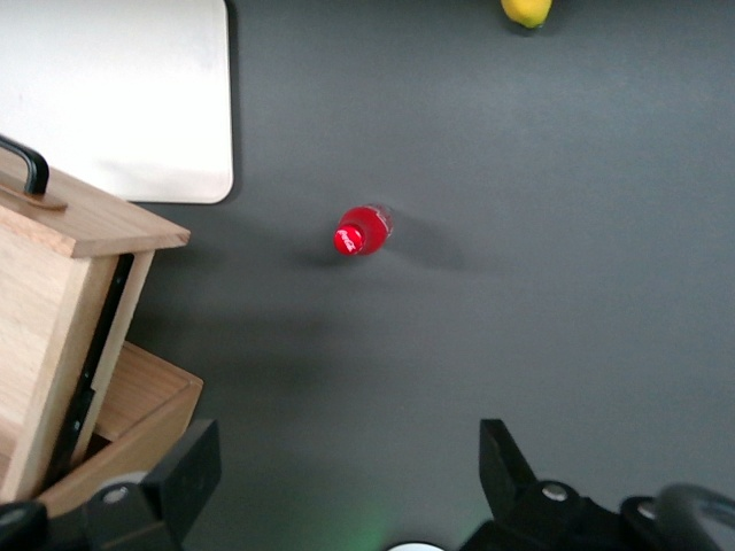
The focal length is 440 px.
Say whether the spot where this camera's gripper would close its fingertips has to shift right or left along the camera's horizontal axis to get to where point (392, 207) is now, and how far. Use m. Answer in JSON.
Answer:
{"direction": "right", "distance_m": 0.035}

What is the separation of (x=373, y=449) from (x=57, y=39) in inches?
28.13

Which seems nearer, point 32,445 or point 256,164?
point 32,445

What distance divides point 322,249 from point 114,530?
0.521 meters

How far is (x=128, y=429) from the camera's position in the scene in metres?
0.516

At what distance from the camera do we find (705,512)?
0.324 ft

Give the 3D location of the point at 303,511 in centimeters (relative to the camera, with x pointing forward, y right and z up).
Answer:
(68.7, -10.8, -36.8)

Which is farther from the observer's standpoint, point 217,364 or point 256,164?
point 217,364

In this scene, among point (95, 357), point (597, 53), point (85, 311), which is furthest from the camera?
point (597, 53)

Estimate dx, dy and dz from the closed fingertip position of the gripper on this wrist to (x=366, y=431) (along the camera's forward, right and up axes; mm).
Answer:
(491, 1, -173)

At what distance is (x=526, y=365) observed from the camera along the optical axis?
1.961ft

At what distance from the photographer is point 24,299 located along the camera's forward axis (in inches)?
17.04

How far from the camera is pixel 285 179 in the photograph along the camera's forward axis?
0.588 m

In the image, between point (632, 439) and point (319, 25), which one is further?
point (632, 439)

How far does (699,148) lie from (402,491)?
23.70 inches

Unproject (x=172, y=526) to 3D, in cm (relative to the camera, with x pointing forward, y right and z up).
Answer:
(11.2, -5.1, -6.4)

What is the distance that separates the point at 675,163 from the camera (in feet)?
1.725

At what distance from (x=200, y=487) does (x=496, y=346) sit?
20.42 inches

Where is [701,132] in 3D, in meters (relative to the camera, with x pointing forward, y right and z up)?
(0.516, 0.387, 0.169)

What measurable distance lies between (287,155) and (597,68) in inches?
15.42

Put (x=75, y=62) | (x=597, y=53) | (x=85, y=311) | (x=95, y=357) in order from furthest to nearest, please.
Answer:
(x=75, y=62) > (x=597, y=53) > (x=95, y=357) > (x=85, y=311)

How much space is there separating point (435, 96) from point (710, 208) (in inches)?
14.15

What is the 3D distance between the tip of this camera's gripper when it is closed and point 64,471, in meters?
0.423

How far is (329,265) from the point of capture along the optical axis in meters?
0.604

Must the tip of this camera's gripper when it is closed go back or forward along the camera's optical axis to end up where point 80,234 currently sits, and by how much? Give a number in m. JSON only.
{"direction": "forward", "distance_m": 0.160}

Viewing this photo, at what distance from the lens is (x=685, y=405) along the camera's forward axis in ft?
1.910

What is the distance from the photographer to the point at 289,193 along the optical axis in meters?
0.591
